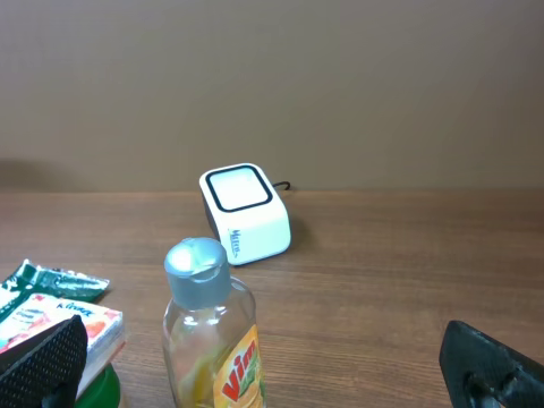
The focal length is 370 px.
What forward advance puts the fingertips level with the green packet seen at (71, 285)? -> Estimated 11.0in.
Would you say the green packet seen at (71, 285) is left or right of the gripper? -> Left, as far as I can tell.
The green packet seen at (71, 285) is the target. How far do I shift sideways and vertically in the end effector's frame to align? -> The gripper should go 9.0in left and 7.7in down.
